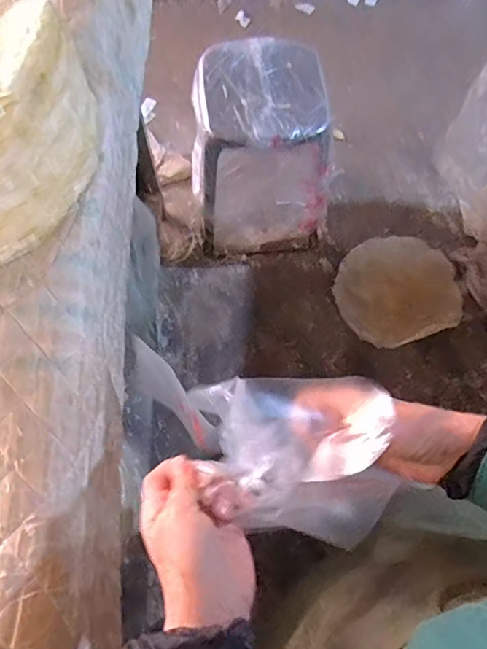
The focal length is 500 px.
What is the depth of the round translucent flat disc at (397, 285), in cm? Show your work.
Edge pixels: (332, 291), (461, 291)
True span ≈ 38.1 cm
Span in pixels = 461 - 332 = 129 px
Distance = focal length × true span / span in pixels = 500 × 38.1 / 129 = 147.7 cm
